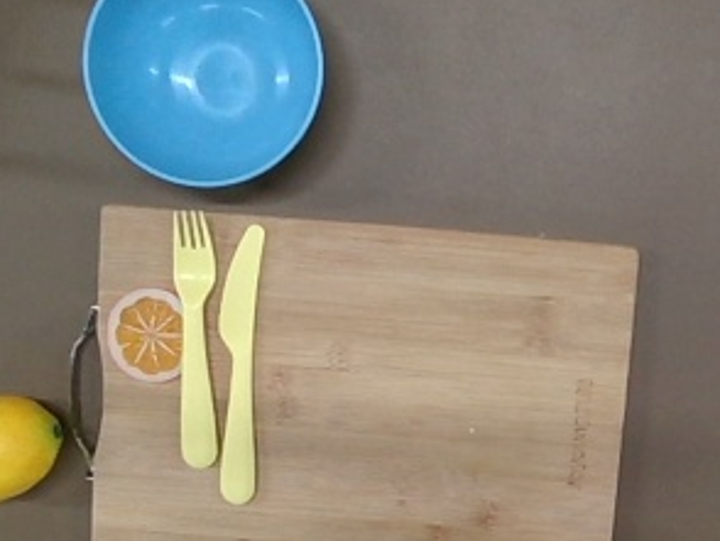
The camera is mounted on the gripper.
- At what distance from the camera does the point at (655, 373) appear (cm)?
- 57.8 centimeters
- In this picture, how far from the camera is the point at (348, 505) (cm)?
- 59.8 centimeters
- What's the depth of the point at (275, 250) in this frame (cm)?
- 59.7 centimeters
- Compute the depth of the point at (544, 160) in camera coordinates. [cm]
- 58.3 centimeters
